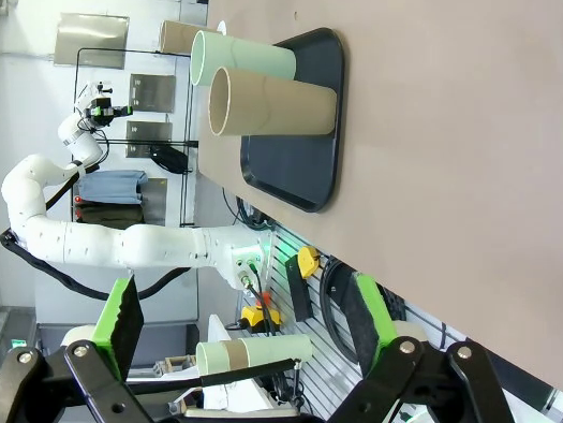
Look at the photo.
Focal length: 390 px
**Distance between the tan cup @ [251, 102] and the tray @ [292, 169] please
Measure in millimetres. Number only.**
207

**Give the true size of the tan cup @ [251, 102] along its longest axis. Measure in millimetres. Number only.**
167

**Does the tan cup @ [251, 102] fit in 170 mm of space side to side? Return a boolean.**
True

